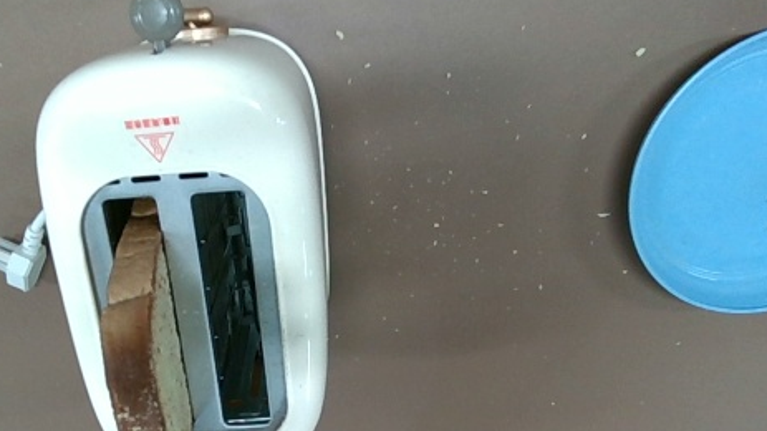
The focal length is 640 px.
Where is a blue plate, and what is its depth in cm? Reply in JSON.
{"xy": [742, 174], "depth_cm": 44.2}
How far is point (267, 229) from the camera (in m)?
0.299
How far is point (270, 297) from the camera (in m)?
0.313
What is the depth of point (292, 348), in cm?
32.2
